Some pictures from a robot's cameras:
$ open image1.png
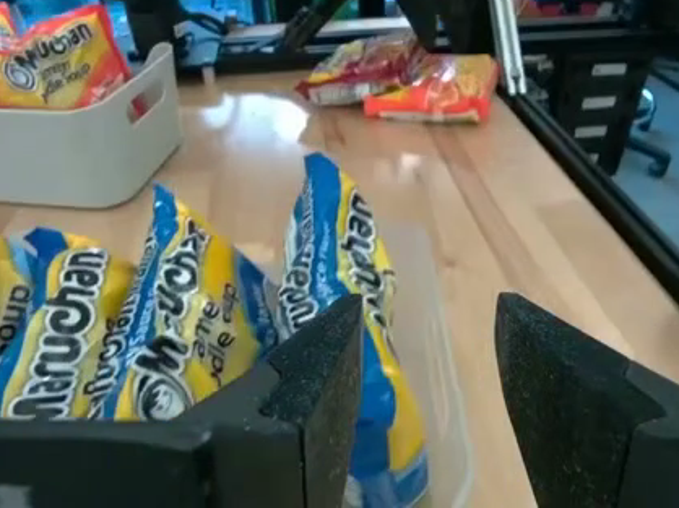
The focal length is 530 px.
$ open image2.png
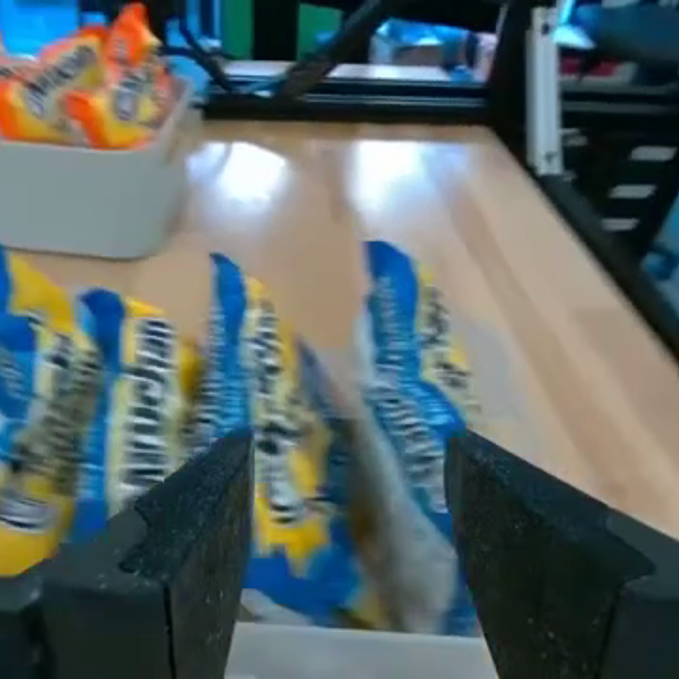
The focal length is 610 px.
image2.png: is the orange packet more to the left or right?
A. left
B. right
A.

